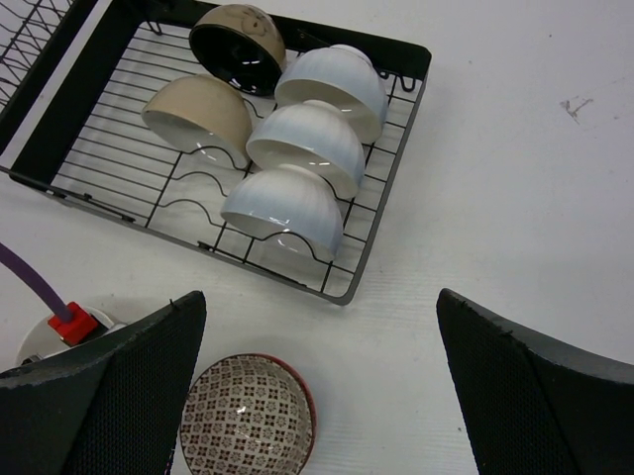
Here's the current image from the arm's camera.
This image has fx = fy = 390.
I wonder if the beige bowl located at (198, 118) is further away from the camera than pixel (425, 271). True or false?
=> false
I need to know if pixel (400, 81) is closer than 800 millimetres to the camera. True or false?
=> true
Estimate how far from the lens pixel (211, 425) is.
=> 343 millimetres
